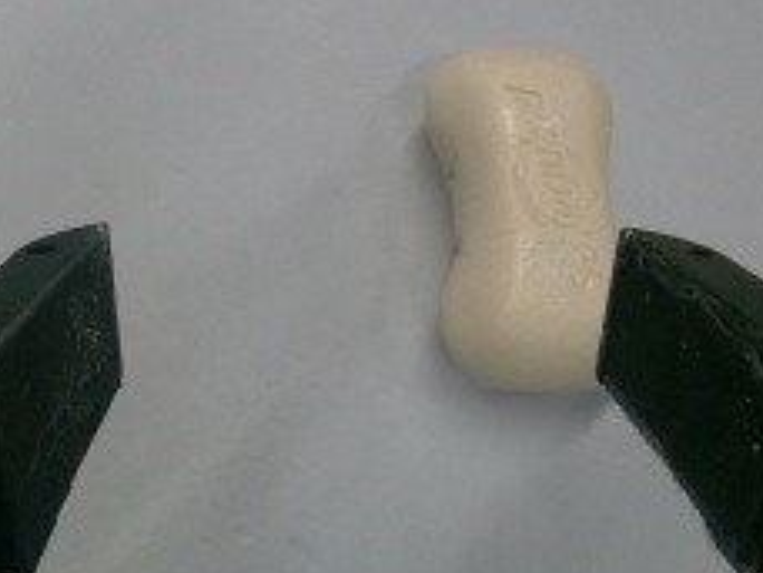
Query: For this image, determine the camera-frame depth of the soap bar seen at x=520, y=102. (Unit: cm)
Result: About 18.3 centimetres
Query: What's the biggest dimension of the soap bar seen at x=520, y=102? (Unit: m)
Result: About 0.087 metres
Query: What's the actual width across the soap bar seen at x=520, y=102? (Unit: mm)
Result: About 37 millimetres
